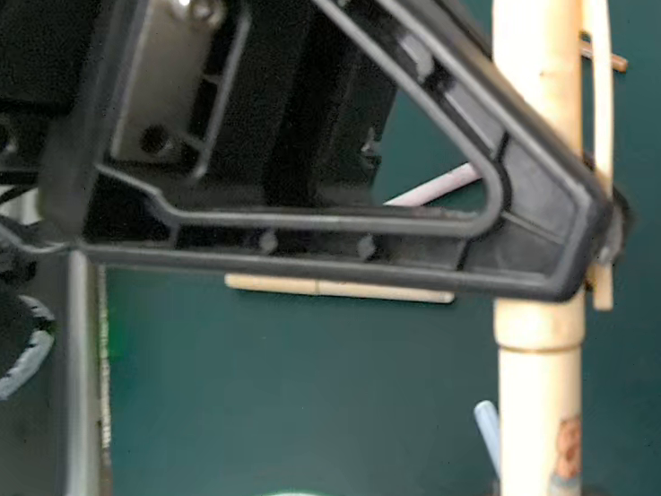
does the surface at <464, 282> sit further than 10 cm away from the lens no
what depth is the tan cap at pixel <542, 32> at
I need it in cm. 8
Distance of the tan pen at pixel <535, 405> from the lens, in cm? 8
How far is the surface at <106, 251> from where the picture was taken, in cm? 11
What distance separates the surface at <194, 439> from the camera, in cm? 36
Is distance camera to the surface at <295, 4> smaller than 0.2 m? yes
